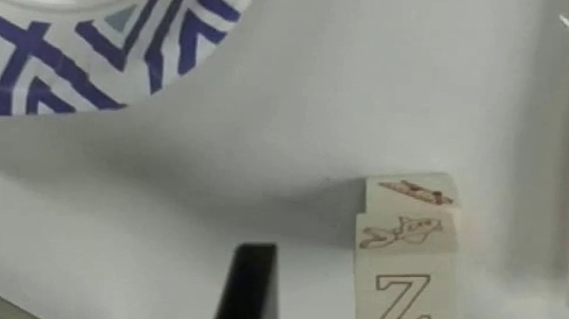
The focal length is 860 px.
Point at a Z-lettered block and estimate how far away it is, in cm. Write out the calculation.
Position in the image: (407, 241)
Endpoints: (354, 275), (455, 273)
Span in pixels = √((455 − 354)² + (275 − 273)²) = 101 px
Physical span ≈ 3.3 cm
Depth = focal length × physical span ÷ span in pixels = 860 × 3.3 ÷ 101 = 28.1 cm
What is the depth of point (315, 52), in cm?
28.1
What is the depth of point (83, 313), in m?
0.322
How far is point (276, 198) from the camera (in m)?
0.302
